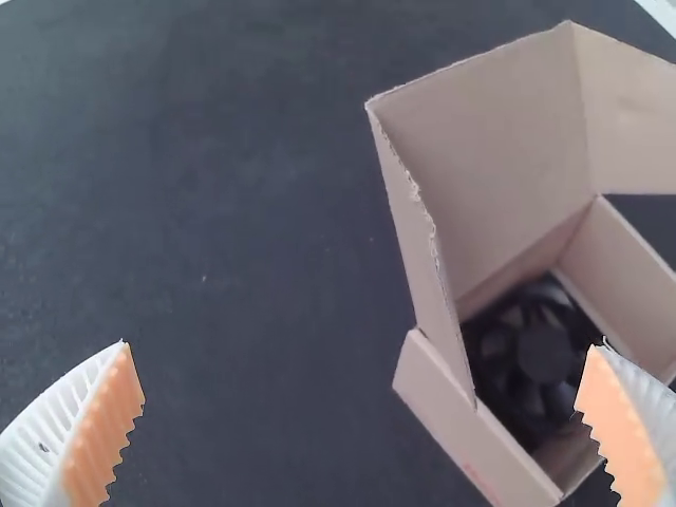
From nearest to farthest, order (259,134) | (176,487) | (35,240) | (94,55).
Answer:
1. (176,487)
2. (35,240)
3. (259,134)
4. (94,55)

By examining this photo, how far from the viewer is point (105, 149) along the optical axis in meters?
0.485

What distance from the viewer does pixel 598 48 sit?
31.0 cm

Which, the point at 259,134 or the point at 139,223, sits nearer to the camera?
the point at 139,223

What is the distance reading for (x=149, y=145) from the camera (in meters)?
0.490

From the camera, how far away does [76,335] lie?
15.17 inches

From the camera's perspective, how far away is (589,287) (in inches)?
16.09

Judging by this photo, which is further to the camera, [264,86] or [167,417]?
[264,86]

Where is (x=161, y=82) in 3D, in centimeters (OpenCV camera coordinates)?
(-20.8, -18.5, 53.8)

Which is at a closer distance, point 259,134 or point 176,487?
point 176,487

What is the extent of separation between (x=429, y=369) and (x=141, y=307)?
0.220 m

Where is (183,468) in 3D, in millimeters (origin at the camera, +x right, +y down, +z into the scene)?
(-118, 134, 344)

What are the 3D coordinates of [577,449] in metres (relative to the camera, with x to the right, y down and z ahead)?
(0.142, 0.123, 0.347)

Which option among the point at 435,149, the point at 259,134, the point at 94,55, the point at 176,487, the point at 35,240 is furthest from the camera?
the point at 94,55

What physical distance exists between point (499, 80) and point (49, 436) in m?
0.282

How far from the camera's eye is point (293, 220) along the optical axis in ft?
1.498

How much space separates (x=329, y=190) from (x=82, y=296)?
0.220m

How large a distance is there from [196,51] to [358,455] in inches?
17.62

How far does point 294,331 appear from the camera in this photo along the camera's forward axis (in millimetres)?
405

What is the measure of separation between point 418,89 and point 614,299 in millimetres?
216

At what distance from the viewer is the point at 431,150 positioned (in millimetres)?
301

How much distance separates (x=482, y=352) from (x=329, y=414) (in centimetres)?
10.9

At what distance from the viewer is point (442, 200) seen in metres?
0.319
